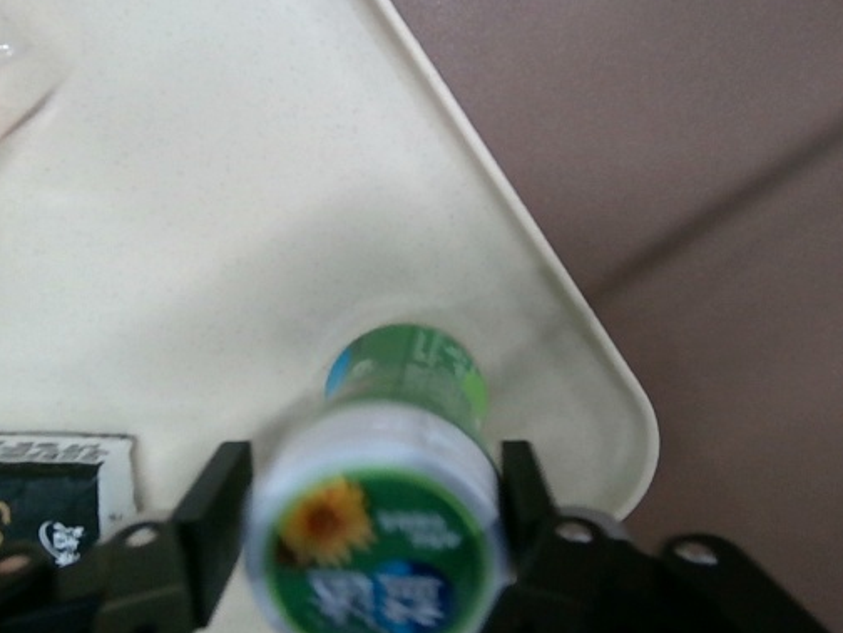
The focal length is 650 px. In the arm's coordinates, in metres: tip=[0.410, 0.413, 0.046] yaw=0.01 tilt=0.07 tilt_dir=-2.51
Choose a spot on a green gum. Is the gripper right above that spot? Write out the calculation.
Green gum: at (378, 556)
Going straight down, the gripper lands at: (380, 463)
Gap right in the picture ≈ 0.003 m
Gap up in the picture ≈ -0.003 m
Picture right, in the arm's axes = (cos(yaw), sin(yaw)) = (cos(0.01), sin(0.01)) = (1.000, 0.010)
Picture up, in the arm's axes = (-sin(yaw), cos(yaw)) = (-0.010, 1.000)
Move = gap right × picture right + gap up × picture up = 0.003 × (1.000, 0.010) + (-0.003) × (-0.010, 1.000) = (0.003, -0.003) m
Target = tip + move = (0.410, 0.413) + (0.003, -0.003) = (0.413, 0.410) m
Distance to move = √(0.003² + (-0.003)²) = 0.004 m
Lined up (within 0.02 m)? 0.004 < 0.02, so yes
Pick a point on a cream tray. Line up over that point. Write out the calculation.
Cream tray: at (213, 141)
Going straight down, the gripper lands at: (380, 463)
Gap right in the picture ≈ -0.054 m
Gap up in the picture ≈ 0.077 m
Picture right, in the arm's axes = (cos(yaw), sin(yaw)) = (cos(0.01), sin(0.01)) = (1.000, 0.010)
Picture up, in the arm's axes = (-sin(yaw), cos(yaw)) = (-0.010, 1.000)
Move = gap right × picture right + gap up × picture up = -0.054 × (1.000, 0.010) + 0.077 × (-0.010, 1.000) = (-0.055, 0.076) m
Target = tip + move = (0.410, 0.413) + (-0.055, 0.076) = (0.355, 0.489) m
Distance to move = √((-0.055)² + 0.076²) = 0.094 m
Lined up before moving (within 0.02 m)? 0.094 ≥ 0.02, so no
